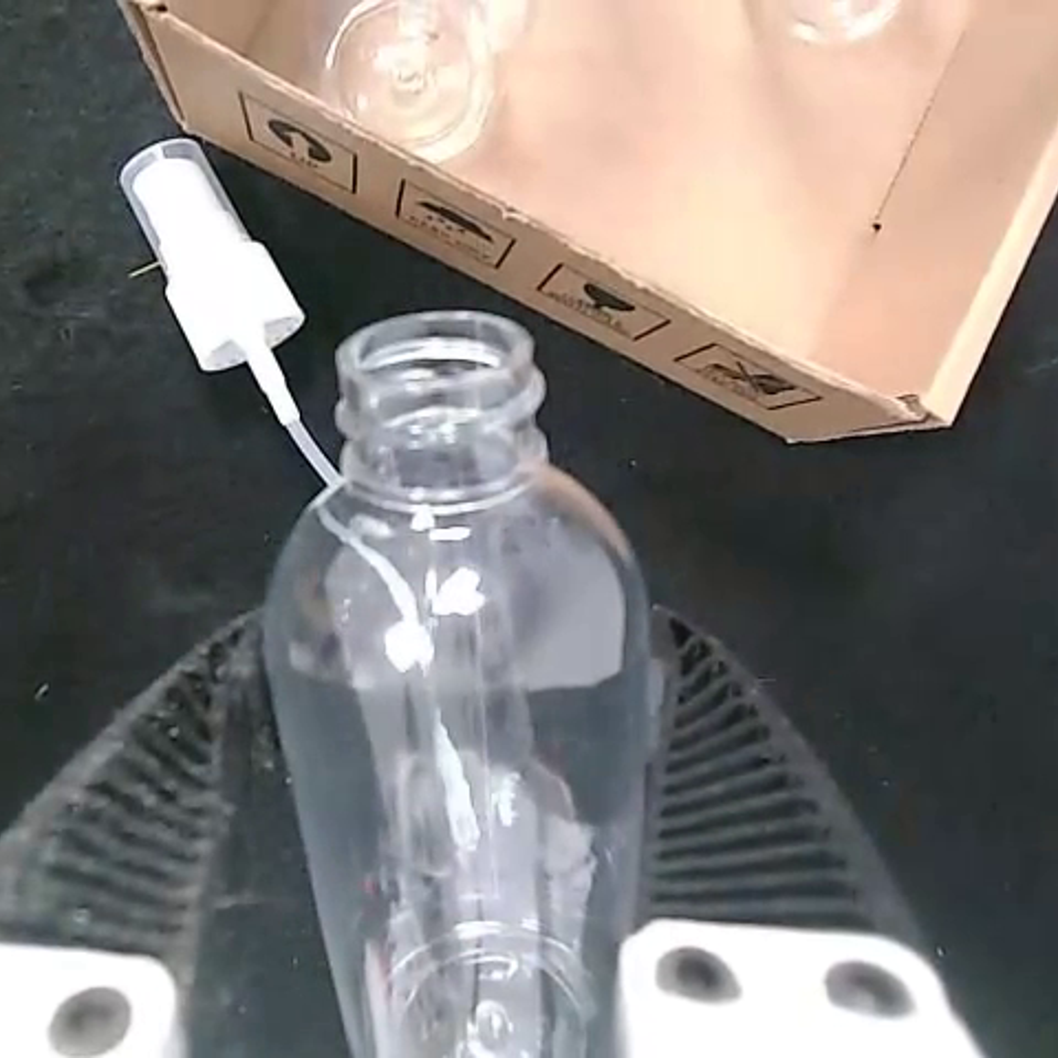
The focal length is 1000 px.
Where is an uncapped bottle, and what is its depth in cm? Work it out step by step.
Pixel: (450, 571)
Endpoints: (267, 684), (655, 684)
Size in the image = 655 - 267 = 388 px
Actual size ≈ 4.6 cm
Distance = focal length · actual size / size in the image = 1000 · 4.6 / 388 = 11.9 cm
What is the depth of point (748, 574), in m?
0.225
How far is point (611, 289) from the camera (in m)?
0.180
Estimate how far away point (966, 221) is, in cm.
18.9
